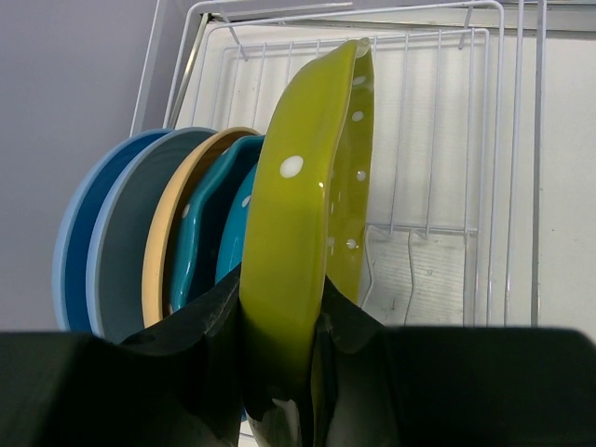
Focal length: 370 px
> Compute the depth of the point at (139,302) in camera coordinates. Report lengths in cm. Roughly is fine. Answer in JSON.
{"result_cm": 21}
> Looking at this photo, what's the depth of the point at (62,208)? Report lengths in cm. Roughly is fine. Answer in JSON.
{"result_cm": 36}
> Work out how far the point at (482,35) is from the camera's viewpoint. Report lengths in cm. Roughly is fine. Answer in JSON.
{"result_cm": 36}
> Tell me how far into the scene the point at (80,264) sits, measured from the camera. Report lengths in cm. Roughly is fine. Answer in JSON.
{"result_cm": 20}
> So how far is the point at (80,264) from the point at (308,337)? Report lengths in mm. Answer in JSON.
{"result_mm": 158}
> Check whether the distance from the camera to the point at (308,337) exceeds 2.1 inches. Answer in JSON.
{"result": true}
